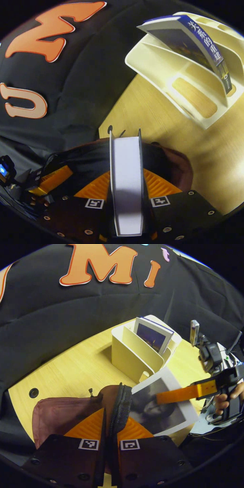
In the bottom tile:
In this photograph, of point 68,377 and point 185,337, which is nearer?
point 68,377

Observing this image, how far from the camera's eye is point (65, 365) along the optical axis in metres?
0.470

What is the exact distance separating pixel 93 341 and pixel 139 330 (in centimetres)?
28.6

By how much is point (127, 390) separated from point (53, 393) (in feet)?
1.258

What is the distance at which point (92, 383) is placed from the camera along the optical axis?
43.6 centimetres

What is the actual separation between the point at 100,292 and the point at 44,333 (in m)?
0.304

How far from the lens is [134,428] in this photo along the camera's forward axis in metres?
0.093

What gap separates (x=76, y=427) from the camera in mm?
83

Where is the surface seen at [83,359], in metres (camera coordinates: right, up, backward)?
(-0.191, 0.036, -0.509)

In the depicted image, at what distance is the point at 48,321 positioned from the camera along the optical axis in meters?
0.296

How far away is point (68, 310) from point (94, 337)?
12.16 inches

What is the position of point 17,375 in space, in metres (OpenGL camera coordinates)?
(-0.466, -0.044, -0.316)

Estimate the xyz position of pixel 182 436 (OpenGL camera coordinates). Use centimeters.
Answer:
(29.1, -34.6, -33.0)

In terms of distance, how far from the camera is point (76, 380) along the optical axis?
1.407ft

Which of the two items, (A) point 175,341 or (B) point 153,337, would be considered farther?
(A) point 175,341

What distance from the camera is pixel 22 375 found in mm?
348

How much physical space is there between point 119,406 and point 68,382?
377 mm

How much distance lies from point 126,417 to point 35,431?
1.024 ft

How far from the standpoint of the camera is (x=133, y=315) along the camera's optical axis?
710 millimetres

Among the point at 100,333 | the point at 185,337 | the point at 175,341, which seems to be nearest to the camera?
the point at 175,341

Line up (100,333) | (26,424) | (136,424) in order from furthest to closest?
1. (100,333)
2. (26,424)
3. (136,424)

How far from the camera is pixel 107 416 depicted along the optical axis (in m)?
0.112
